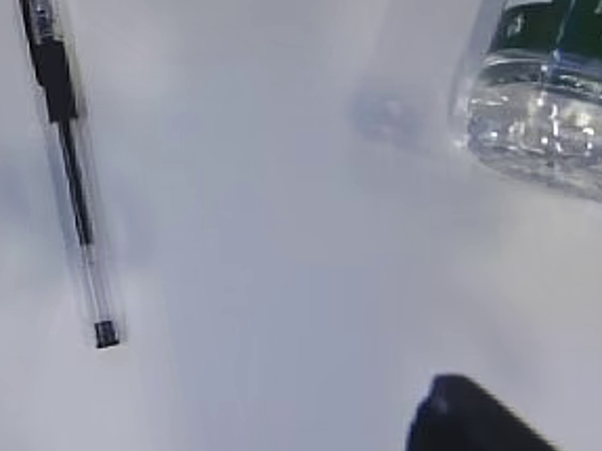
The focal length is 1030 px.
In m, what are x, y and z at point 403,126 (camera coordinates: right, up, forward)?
(0.034, 0.033, 0.353)

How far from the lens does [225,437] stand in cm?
35.0

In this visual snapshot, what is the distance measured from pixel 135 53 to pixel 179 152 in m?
0.041

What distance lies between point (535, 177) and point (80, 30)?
16.9cm

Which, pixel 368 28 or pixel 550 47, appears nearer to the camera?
pixel 550 47

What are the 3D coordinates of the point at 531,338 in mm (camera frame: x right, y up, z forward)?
(72, -36, 340)

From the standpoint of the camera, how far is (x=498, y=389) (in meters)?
0.340

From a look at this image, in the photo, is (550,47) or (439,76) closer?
(550,47)

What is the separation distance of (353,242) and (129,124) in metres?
0.091

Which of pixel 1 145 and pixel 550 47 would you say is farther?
pixel 1 145

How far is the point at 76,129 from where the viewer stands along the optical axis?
0.368 metres

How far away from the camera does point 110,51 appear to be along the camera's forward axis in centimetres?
37.0

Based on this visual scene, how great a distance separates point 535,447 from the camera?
10.3cm

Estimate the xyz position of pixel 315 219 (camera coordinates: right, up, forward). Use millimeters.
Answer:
(5, 2, 354)

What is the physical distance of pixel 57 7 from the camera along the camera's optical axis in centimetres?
37.5

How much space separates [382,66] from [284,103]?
0.117 ft

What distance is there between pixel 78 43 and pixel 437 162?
0.448 ft

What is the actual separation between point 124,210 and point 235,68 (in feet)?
0.211

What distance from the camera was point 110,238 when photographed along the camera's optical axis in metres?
0.363

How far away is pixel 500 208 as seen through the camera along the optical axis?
1.135 feet

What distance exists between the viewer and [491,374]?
13.42 inches
